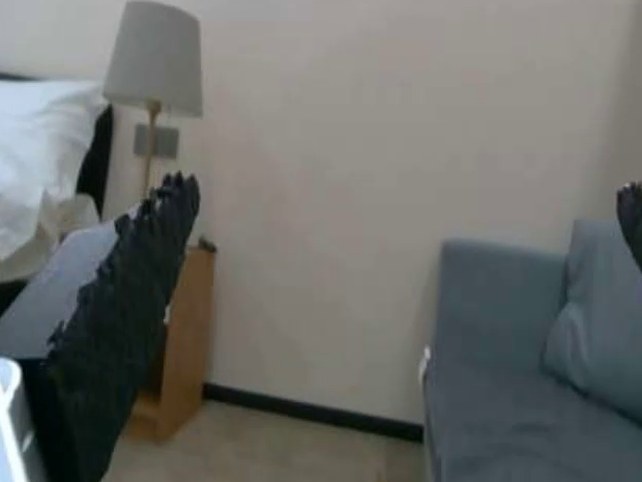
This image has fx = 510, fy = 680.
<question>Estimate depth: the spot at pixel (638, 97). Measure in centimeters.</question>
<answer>~168.8 cm</answer>
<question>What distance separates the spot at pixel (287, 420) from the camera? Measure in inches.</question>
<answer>~74.6 in</answer>
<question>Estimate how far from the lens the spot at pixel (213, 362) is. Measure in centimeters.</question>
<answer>~195.9 cm</answer>
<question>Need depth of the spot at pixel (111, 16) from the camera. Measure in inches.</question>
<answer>~79.0 in</answer>
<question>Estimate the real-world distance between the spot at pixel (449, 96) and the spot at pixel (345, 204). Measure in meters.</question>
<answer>~0.489 m</answer>
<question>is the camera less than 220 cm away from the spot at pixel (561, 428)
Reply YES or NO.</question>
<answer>YES</answer>
